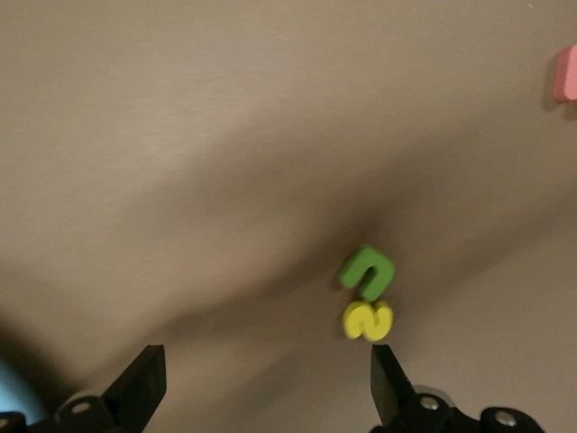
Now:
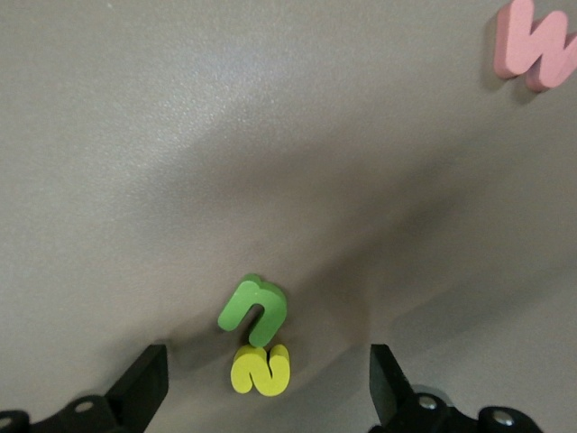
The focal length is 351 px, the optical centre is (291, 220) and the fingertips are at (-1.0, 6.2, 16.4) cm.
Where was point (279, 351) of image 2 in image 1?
[384, 305]
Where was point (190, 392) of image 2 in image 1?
[305, 339]
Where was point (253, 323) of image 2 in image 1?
[363, 283]
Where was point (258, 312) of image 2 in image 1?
[367, 274]
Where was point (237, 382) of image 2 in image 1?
[349, 329]
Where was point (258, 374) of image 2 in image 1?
[366, 323]
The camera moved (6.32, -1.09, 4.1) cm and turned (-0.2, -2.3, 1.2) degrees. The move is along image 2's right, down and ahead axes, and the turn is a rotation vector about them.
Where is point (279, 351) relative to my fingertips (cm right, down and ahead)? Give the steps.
Match in image 1: (384, 305)
Lens distortion: small
Without the rotation = (384, 305) rotated by (0.2, 2.3, -1.2) degrees = (401, 303)
Disparity in x = 401 − 279 = 122 px
Pixels from centre = 401 − 291 = 110 px
Depth = (focal length × move right − pixels from centre × move ahead) / disparity = (351 × 6.32 − 110 × 4.1) / 122 = (2218.32 − 451) / 122 = 1767.32 / 122 = 14.5 cm
Right of the camera = (x − centre x) × depth / focal length = (279 − 291) × 14.5 / 351 = -0.5 cm
Down from the camera = (y − centre y) × depth / focal length = (351 − 220) × 14.5 / 351 = 5.4 cm
Offset = (right, down, depth) − fingertips = (-0.5, 5.4, 14.5) − (-1.0, 6.2, 16.4) = (0.5, -0.8, -1.9) cm
Would the fingertips close on that exact spot? yes
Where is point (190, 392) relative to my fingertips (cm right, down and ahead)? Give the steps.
Match in image 1: (305, 339)
Lens distortion: small
Without the rotation = (305, 339) rotated by (0.2, 2.3, -1.2) degrees = (322, 337)
Disparity in x = 322 − 190 = 132 px
Pixels from centre = 322 − 291 = 31 px
Depth = (focal length × move right − pixels from centre × move ahead) / disparity = (351 × 6.32 − 31 × 4.1) / 132 = (2218.32 − 127.1) / 132 = 2091.22 / 132 = 15.8 cm
Right of the camera = (x − centre x) × depth / focal length = (190 − 291) × 15.8 / 351 = -4.5 cm
Down from the camera = (y − centre y) × depth / focal length = (392 − 220) × 15.8 / 351 = 7.7 cm
Offset = (right, down, depth) − fingertips = (-4.5, 7.7, 15.8) − (-1.0, 6.2, 16.4) = (-3.5, 1.5, -0.6) cm
Would the fingertips close on that exact spot? maybe
